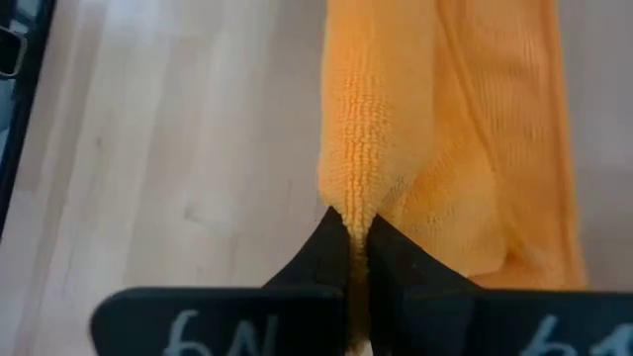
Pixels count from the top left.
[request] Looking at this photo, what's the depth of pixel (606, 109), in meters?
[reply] 0.129 m
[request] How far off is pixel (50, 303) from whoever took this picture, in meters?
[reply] 0.258 m
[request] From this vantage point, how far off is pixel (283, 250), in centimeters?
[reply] 18.0 cm
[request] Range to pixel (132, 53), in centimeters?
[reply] 27.1 cm
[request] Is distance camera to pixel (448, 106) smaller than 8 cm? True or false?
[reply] False
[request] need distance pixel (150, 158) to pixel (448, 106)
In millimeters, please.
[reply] 207 mm
